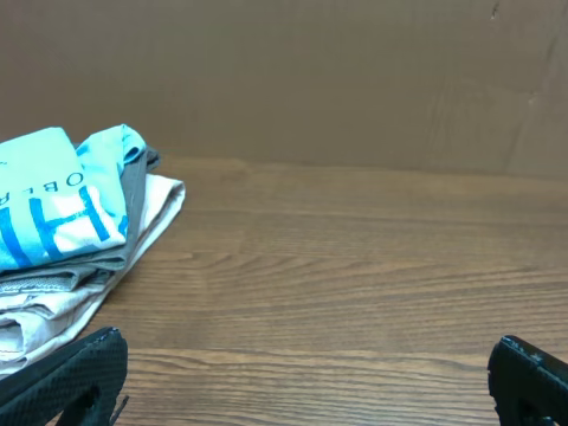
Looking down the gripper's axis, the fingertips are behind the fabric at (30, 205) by 7.6 inches.
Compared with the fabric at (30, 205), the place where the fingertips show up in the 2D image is lower.
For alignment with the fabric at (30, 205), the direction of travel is left.
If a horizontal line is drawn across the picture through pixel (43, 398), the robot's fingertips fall above it.
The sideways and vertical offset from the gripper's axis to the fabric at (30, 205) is 8.5 inches left and 2.0 inches down.
